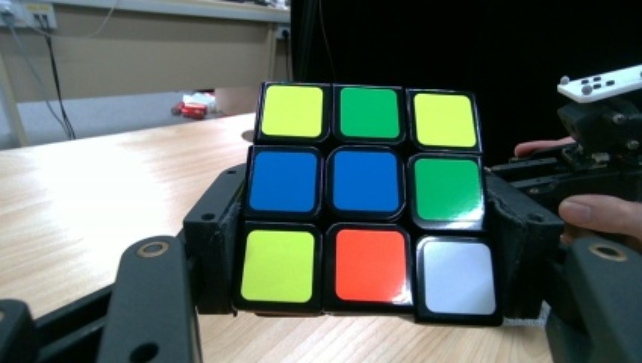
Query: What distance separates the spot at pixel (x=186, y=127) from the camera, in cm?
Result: about 46.4cm
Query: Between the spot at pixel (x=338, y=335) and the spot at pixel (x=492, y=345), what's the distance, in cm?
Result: about 11.1cm
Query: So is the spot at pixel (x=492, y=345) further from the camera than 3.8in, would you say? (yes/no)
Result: yes
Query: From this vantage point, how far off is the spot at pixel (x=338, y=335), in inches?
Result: about 8.6in
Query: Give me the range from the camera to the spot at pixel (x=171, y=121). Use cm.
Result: about 200.6cm
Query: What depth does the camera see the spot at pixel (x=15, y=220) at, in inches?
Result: about 10.3in
